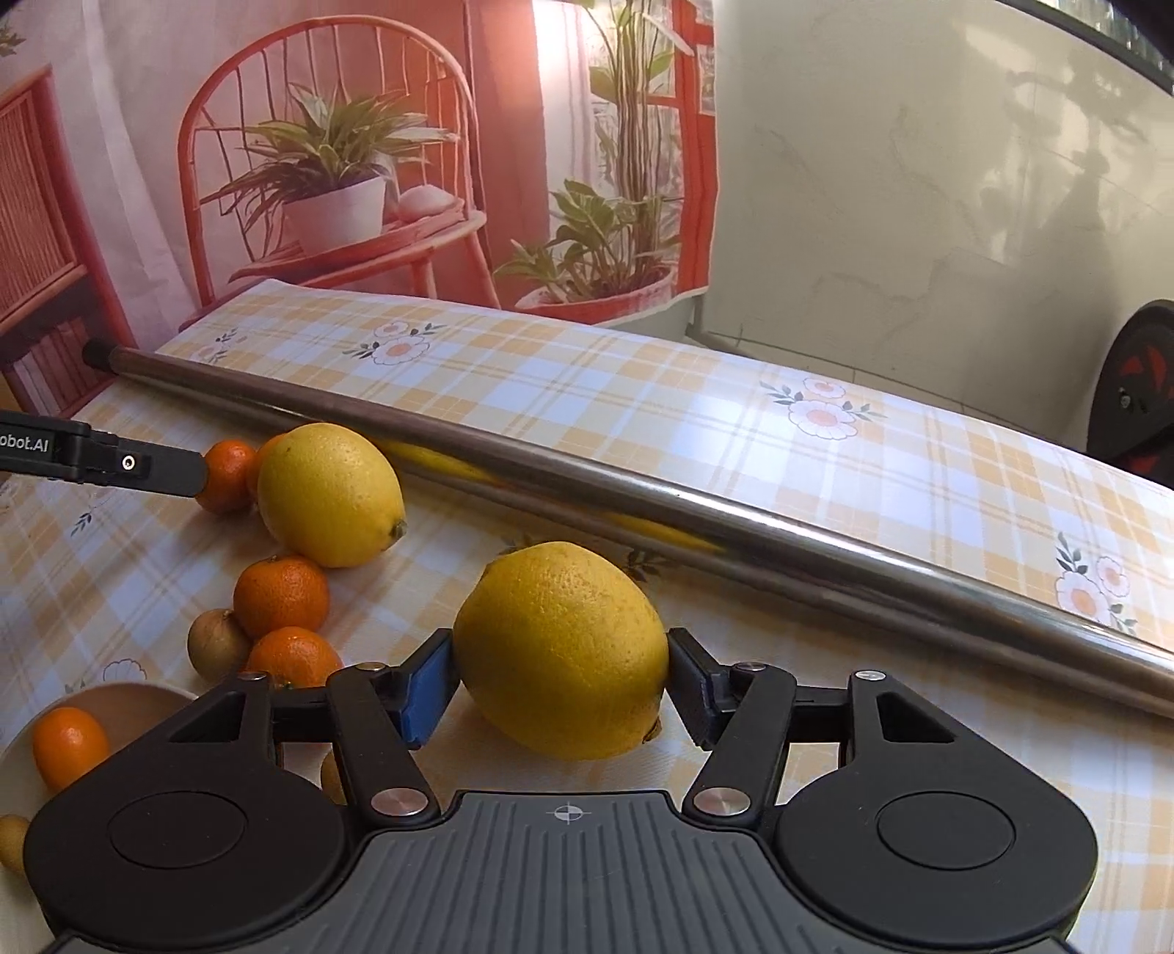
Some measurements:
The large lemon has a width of 4.9 cm.
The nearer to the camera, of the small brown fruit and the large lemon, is the large lemon.
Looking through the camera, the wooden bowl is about 14.5 cm away.
